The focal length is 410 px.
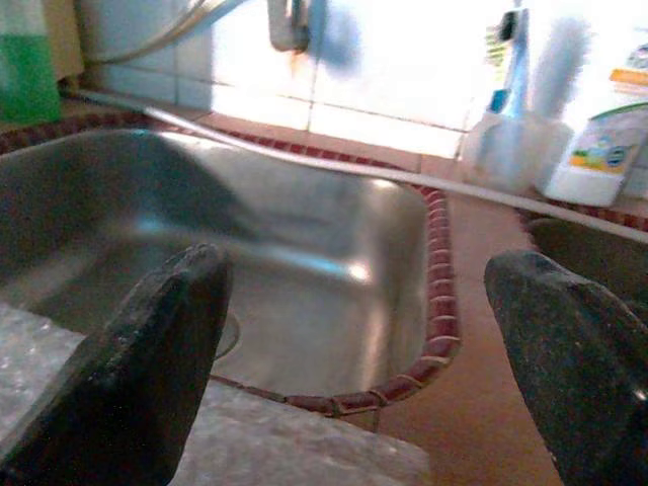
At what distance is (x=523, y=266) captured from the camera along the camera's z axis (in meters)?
0.089

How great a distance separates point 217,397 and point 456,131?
0.438 meters

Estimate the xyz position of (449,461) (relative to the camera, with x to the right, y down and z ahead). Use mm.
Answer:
(50, 87, 160)

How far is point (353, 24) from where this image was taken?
0.468 metres

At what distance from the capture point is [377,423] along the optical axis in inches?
6.63

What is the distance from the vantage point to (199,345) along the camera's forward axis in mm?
79

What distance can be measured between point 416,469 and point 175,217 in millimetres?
457

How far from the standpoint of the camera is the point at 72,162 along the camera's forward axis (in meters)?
0.451

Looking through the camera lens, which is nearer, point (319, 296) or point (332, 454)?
point (332, 454)

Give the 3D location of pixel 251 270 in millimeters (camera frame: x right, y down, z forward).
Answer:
(-86, 40, 508)

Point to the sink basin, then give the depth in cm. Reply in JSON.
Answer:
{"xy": [304, 262], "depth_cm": 50.9}

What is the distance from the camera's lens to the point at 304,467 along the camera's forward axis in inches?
5.24

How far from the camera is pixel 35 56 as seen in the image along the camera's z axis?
0.398 m

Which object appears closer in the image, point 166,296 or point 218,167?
point 166,296

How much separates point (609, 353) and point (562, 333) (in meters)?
0.010

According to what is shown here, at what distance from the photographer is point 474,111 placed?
1.570ft

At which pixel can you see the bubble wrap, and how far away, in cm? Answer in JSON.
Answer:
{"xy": [284, 452], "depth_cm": 13.6}

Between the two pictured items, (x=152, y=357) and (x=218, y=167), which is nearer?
(x=152, y=357)

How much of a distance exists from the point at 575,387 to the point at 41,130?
0.499 m
